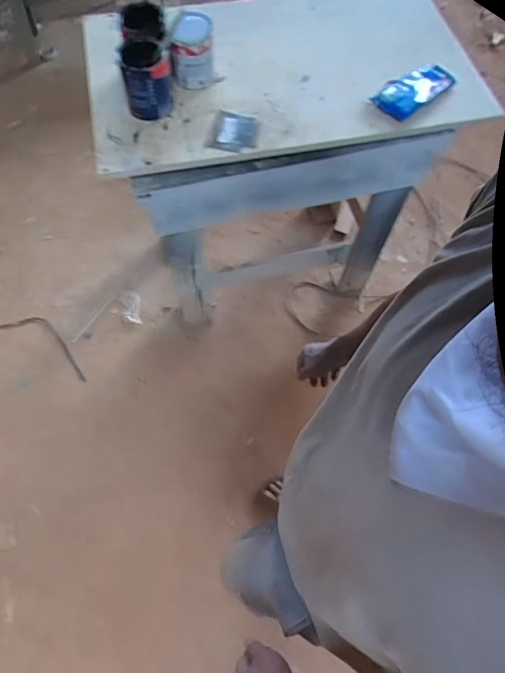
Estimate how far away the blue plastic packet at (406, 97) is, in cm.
107.1
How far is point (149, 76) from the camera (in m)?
0.931
